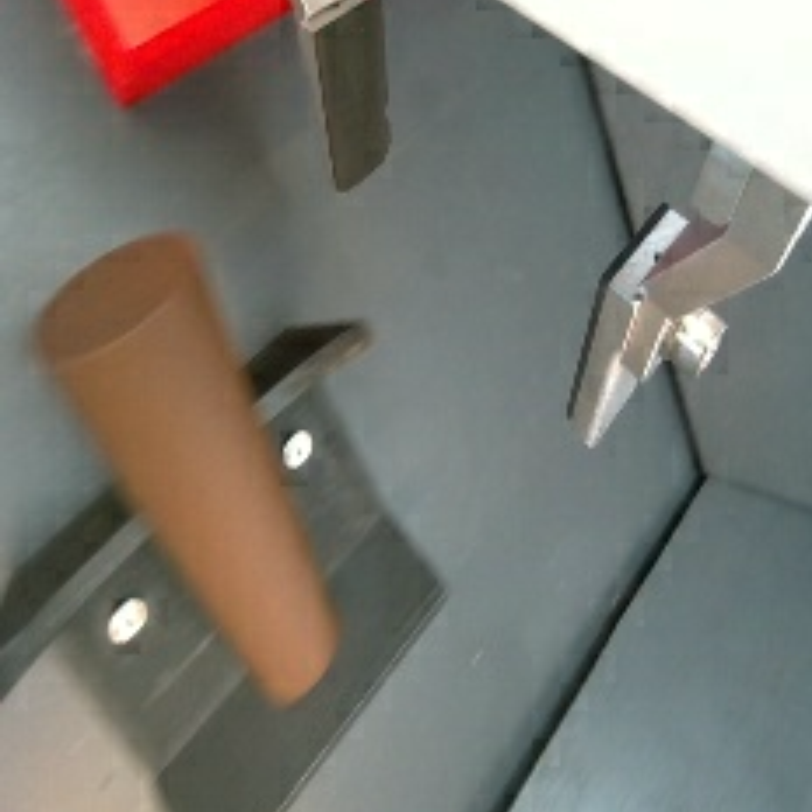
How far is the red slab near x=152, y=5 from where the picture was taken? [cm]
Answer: Maybe 15.8 cm.
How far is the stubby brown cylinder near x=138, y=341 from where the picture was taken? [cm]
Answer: Maybe 10.4 cm.
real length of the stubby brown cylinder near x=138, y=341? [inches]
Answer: 5.8 in or so.
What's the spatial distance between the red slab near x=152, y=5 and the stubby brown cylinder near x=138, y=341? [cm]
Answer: Best guess: 9.6 cm.
